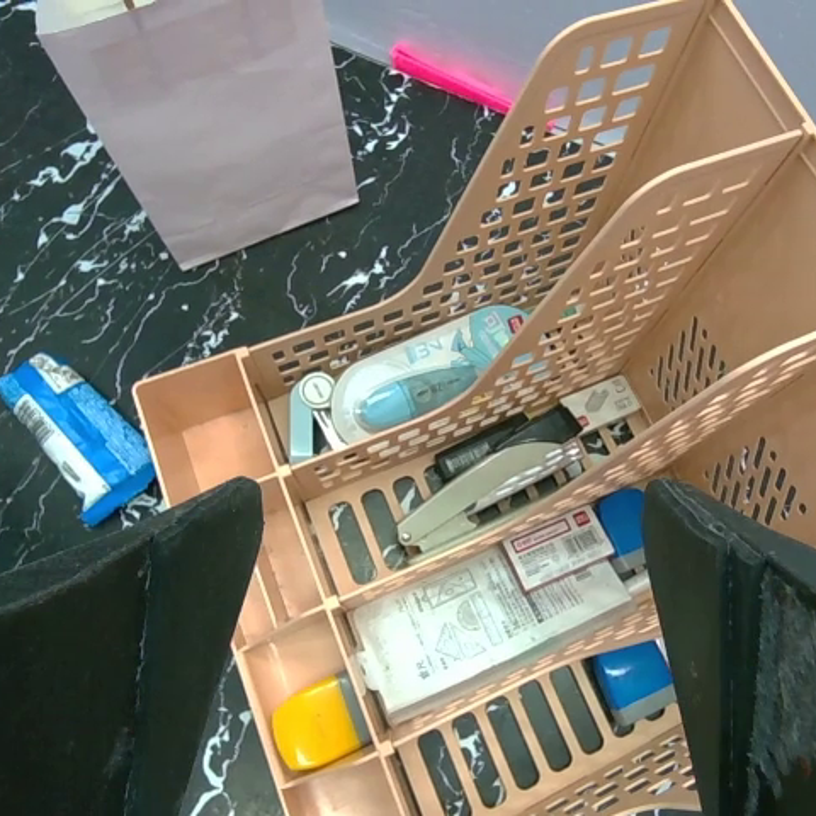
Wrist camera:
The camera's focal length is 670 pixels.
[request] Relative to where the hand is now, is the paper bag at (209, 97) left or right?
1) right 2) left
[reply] 2
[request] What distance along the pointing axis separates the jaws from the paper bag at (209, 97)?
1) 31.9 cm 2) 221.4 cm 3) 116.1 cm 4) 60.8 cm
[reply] 1
